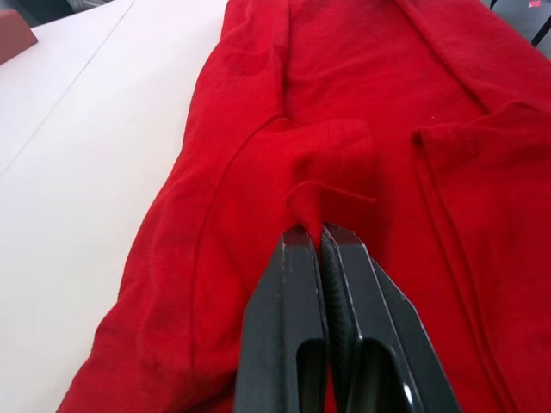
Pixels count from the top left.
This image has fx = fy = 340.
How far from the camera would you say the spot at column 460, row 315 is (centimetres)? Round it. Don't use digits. eleven centimetres
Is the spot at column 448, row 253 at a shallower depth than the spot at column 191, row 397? no
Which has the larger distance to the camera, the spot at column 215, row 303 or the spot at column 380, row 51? the spot at column 380, row 51
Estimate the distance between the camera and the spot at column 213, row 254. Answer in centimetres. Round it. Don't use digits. twelve centimetres
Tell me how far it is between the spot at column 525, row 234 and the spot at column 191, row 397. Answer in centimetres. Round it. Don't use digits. twelve centimetres
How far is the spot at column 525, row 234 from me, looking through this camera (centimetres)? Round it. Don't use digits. eleven centimetres
